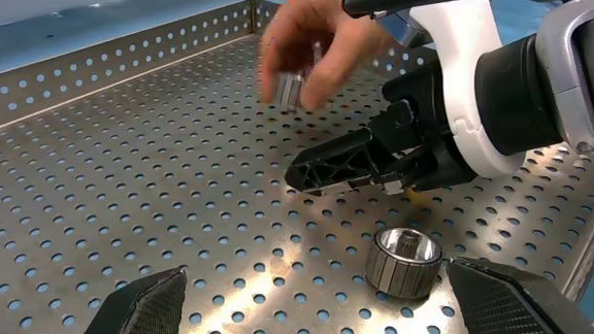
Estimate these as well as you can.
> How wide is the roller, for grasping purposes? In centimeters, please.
3.5
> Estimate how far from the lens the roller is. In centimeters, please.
20.3
